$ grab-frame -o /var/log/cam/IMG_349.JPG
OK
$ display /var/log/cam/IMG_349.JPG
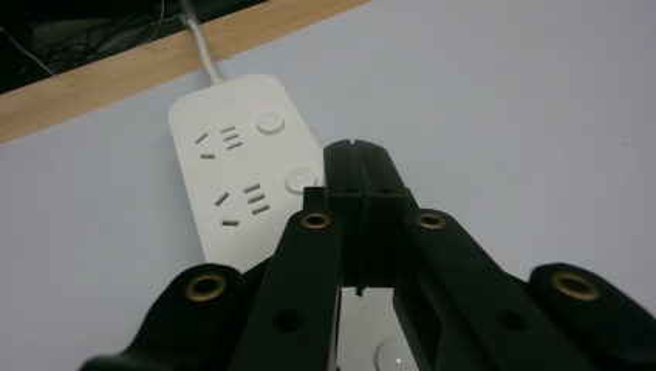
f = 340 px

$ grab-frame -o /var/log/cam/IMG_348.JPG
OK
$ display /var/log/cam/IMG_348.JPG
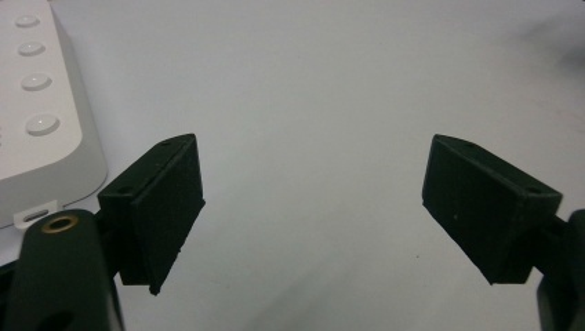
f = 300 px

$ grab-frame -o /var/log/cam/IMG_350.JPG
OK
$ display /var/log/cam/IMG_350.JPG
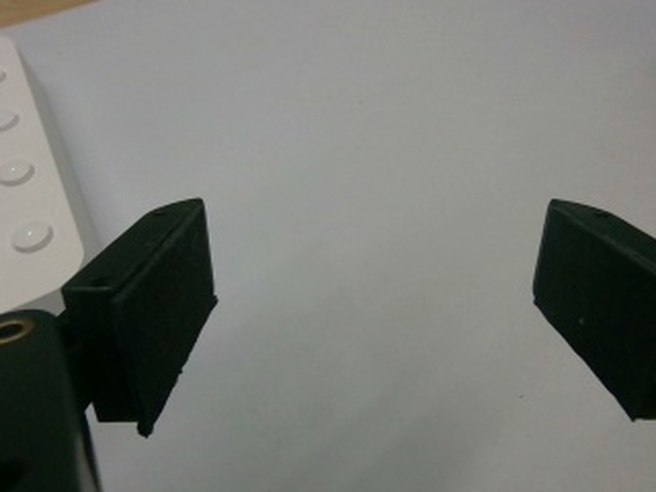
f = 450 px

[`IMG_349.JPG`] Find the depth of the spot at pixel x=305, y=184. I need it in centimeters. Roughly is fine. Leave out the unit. 15
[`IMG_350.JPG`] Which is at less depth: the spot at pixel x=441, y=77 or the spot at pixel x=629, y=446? spot at pixel x=629, y=446
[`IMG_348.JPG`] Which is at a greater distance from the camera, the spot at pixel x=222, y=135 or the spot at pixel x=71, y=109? spot at pixel x=222, y=135
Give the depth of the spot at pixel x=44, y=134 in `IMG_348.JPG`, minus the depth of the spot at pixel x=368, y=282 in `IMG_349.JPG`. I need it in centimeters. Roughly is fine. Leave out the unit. 7
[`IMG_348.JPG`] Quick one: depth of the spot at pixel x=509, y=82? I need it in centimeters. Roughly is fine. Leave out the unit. 28
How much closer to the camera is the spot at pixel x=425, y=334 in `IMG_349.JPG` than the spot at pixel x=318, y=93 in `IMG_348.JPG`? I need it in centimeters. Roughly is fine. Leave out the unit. 18
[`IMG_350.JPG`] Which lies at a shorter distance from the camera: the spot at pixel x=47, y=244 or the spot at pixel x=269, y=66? spot at pixel x=47, y=244
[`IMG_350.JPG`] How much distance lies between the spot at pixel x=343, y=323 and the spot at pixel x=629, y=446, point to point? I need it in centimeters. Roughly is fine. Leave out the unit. 12
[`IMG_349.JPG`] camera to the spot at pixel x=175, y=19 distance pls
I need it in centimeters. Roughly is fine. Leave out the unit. 147
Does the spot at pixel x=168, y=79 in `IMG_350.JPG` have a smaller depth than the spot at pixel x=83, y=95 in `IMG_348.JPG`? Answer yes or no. no
